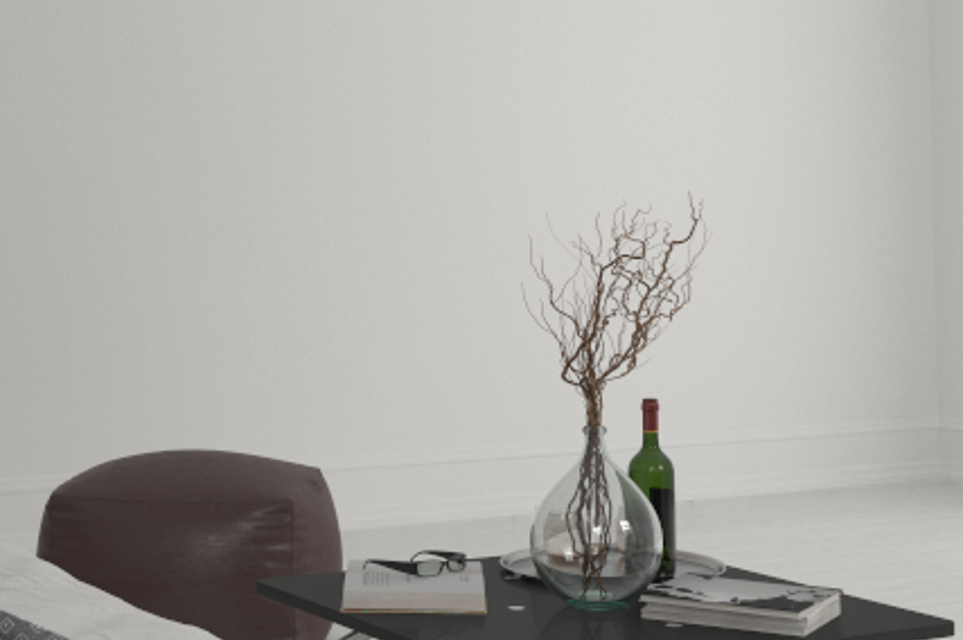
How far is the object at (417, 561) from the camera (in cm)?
332.6
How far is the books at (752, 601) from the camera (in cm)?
313.1
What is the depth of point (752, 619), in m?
3.130
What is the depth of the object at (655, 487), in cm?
349.2
